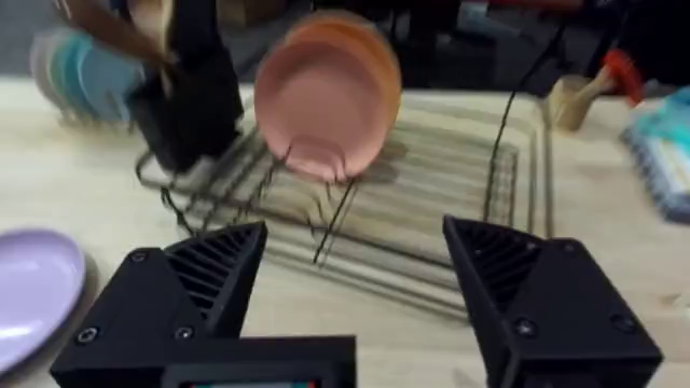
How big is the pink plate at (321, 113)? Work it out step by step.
Real size ~ 16.8 cm
Opposite edges: (321, 42), (321, 179)
Apparent size = 179 - 42 = 137 px
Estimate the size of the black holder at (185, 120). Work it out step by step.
Real size ~ 10.8 cm
Opposite edges: (176, 74), (212, 157)
Apparent size = sqrt((212 - 176)**2 + (157 - 74)**2) = 90 px
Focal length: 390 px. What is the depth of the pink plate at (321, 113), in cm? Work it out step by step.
Distance from the camera = focal length * real size / apparent size = 390 * 16.8 / 137 = 47.8 cm
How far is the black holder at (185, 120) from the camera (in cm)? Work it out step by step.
Distance from the camera = focal length * real size / apparent size = 390 * 10.8 / 90 = 46.8 cm
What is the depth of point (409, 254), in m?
0.437
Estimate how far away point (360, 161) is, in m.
0.496
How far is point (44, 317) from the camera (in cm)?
38.9
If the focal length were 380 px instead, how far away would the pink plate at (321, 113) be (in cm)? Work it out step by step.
Distance from the camera = focal length * real size / apparent size = 380 * 16.8 / 137 = 46.6 cm
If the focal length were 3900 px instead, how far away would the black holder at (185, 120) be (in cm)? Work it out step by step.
Distance from the camera = focal length * real size / apparent size = 3900 * 10.8 / 90 = 468.0 cm
